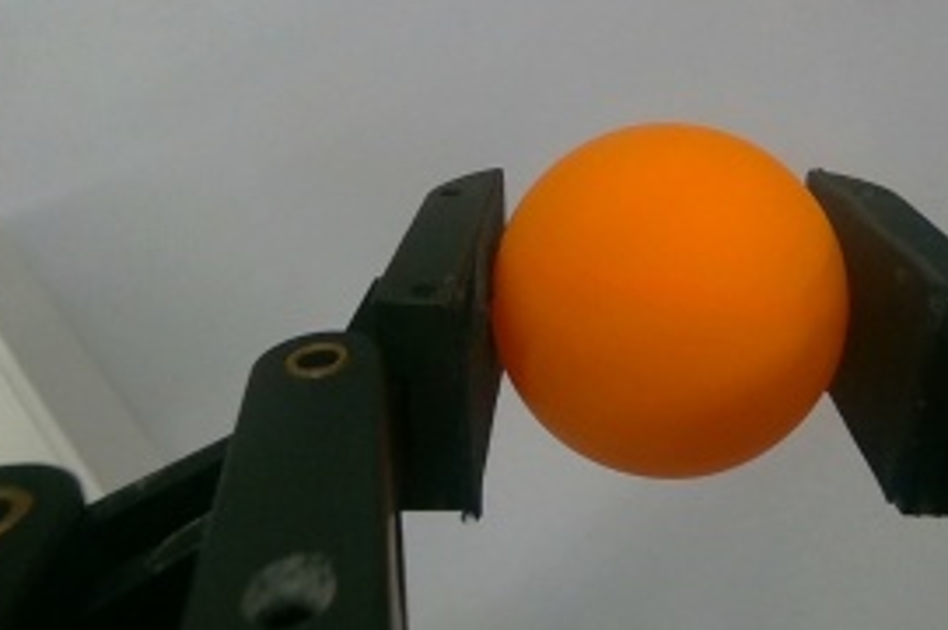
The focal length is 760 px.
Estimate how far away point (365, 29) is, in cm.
30.5
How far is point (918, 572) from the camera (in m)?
0.245
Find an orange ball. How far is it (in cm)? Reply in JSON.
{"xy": [673, 309], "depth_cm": 7.8}
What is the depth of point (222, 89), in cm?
28.5
